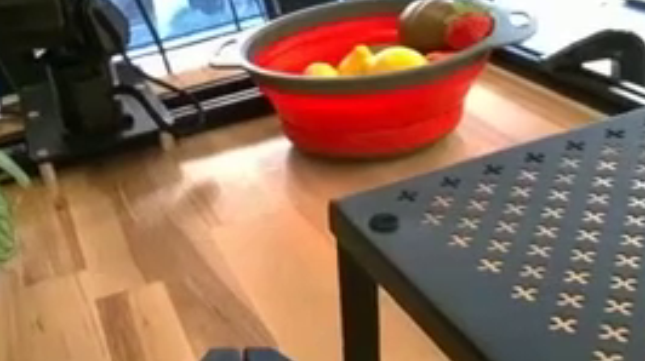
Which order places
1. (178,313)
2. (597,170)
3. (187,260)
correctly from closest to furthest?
1. (597,170)
2. (178,313)
3. (187,260)

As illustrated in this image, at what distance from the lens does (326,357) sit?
1.359 feet

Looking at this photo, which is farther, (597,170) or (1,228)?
(1,228)

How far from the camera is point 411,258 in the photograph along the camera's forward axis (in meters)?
0.242

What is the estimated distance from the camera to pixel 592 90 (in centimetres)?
66.2

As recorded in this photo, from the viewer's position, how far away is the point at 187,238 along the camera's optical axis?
0.541m

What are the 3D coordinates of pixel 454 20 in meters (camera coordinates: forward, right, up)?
(0.635, 0.096, 0.120)

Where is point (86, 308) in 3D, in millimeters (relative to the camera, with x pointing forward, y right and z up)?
(473, -148, -80)

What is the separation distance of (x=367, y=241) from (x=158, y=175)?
0.409 metres

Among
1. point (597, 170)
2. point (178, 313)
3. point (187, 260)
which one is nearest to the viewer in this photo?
point (597, 170)

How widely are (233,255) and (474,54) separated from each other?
0.215m

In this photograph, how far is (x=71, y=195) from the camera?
620mm

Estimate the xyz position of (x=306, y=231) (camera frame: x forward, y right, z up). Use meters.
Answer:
(0.534, -0.012, -0.035)

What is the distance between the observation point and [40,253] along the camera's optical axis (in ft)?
1.769

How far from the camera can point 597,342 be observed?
200 millimetres

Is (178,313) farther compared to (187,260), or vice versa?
(187,260)

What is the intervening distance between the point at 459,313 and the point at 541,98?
50.3cm

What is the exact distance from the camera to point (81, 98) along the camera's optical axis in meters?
0.665

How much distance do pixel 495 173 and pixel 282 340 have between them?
0.615ft

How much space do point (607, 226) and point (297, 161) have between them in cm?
40.0

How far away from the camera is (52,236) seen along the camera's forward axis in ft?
1.847

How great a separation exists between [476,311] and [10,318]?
350 millimetres
